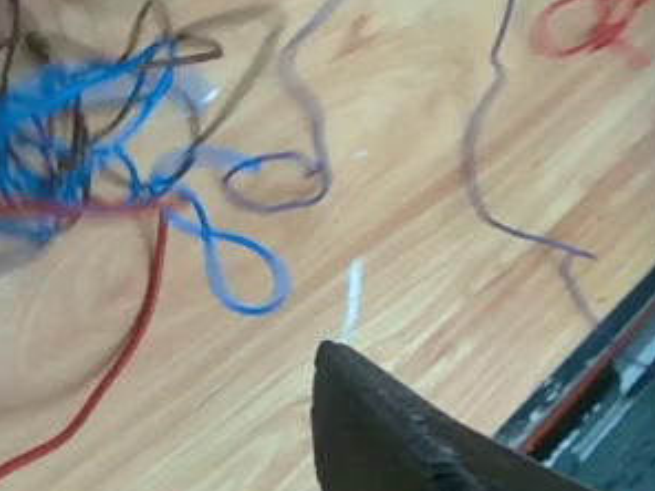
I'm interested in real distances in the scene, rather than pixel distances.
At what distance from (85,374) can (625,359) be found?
349 mm

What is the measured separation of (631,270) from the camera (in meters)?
0.547

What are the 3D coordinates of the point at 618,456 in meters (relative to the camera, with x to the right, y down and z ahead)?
(0.150, 0.113, 0.553)

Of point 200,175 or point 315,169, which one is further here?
point 315,169

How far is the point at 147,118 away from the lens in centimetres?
29.9

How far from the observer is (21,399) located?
275mm

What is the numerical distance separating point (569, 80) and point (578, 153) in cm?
3.6

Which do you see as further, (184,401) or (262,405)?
(262,405)

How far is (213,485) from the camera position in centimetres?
33.9

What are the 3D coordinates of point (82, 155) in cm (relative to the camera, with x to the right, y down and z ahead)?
(-7.4, -2.7, 28.2)

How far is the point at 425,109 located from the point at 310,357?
0.112 meters

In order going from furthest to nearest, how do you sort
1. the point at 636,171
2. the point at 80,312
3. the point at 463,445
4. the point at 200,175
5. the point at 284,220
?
the point at 636,171
the point at 284,220
the point at 200,175
the point at 80,312
the point at 463,445

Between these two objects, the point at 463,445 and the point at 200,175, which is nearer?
the point at 463,445

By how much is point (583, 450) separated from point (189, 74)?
32.1cm

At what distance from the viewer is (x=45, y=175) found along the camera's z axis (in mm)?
273

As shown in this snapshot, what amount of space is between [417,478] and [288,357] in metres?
0.260

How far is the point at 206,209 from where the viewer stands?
1.056ft

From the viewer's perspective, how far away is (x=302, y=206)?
0.356 metres

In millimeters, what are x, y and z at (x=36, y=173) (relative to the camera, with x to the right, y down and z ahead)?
(-85, -21, 271)

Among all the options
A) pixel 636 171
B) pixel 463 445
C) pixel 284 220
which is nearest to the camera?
pixel 463 445

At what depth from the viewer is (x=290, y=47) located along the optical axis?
1.123 feet

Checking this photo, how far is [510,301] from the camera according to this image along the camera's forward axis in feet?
1.524
